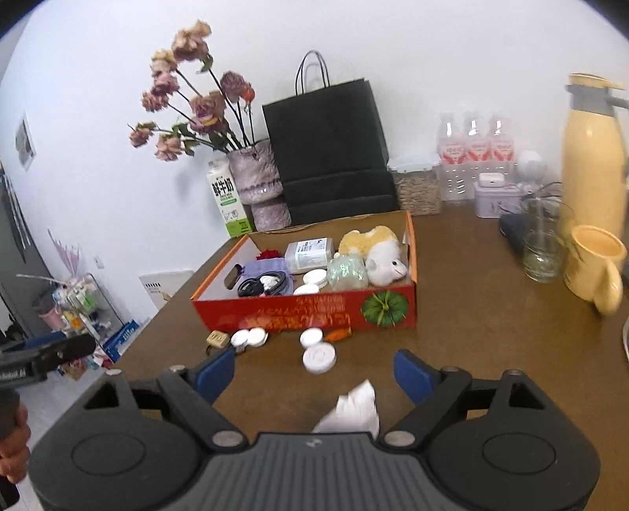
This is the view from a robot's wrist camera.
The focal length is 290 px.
<question>Guess how far the red box at pixel (307,310) is from the lens.</question>
<answer>37.6 cm</answer>
<question>Guess how far the spot at (518,72) is from the lens.</question>
<answer>41.3 cm</answer>
<question>Guess how far the spot at (335,52) is from the lens.</question>
<answer>53.3 cm</answer>
<question>Guess how far the spot at (353,190) is from the lens.</question>
<answer>63.4 cm</answer>
<question>Guess how far the spot at (388,180) is from the lens.</question>
<answer>59.5 cm</answer>
<question>Guess how far the spot at (374,281) is from the lens.</question>
<answer>43.1 cm</answer>
